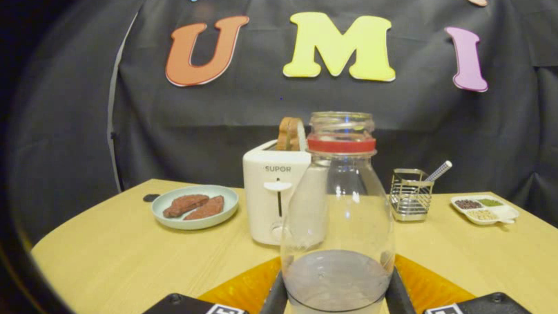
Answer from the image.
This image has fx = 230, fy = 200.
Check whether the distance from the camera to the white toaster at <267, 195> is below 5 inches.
no
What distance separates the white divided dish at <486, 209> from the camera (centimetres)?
In camera coordinates, the white divided dish at <486, 209> has a depth of 31.9 centimetres.
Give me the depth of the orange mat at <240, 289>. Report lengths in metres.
The orange mat at <240, 289> lies at roughly 0.095 metres from the camera.
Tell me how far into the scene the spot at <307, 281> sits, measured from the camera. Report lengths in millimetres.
Seen from the camera, the spot at <307, 281> lies at a depth of 90 millimetres.
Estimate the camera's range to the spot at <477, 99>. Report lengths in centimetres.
Measured from the camera, the spot at <477, 99> is 52.0 centimetres away.
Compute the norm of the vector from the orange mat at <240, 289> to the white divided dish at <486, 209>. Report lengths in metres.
The estimated distance from the white divided dish at <486, 209> to the orange mat at <240, 289> is 0.512 metres.
